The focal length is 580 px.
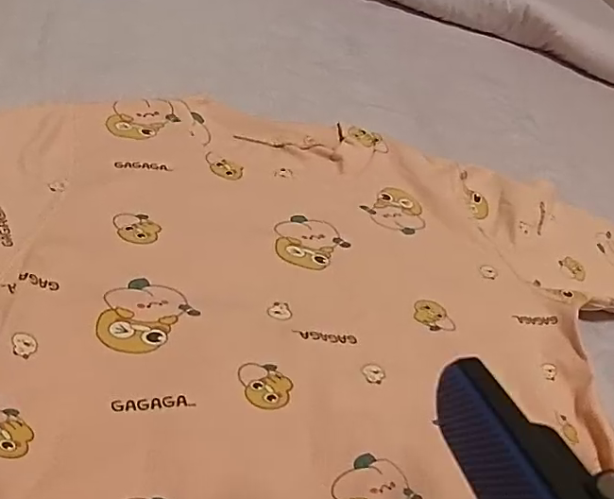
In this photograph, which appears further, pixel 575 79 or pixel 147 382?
pixel 575 79

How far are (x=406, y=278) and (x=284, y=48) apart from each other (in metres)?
0.27

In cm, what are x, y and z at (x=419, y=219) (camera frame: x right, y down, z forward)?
(7.7, -1.9, 39.1)

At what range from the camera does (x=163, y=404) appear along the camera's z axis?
23.4cm

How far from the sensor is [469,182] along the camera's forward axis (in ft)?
1.46

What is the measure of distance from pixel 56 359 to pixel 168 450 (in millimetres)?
62

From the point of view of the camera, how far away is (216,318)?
0.28m

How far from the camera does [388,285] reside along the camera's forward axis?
1.102 ft

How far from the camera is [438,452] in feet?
0.87

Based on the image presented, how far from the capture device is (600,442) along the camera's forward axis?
0.30 m

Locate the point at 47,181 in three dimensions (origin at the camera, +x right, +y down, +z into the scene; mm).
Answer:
(-145, -37, 302)

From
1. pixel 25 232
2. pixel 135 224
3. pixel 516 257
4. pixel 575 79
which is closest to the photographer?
pixel 25 232

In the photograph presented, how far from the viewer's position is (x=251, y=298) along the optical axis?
29.5 centimetres

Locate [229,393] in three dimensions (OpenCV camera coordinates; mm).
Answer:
(-33, 64, 249)

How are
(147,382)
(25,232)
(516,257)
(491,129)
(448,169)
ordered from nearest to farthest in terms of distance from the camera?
1. (147,382)
2. (25,232)
3. (516,257)
4. (448,169)
5. (491,129)

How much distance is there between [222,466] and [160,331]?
7.1 centimetres

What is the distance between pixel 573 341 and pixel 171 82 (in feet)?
1.11

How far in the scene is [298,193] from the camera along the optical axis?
0.37 meters

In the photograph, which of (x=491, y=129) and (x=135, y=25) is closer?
(x=135, y=25)

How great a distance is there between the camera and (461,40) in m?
0.69

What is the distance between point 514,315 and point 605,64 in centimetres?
61.9

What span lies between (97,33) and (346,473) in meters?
0.39

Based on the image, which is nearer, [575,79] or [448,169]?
[448,169]
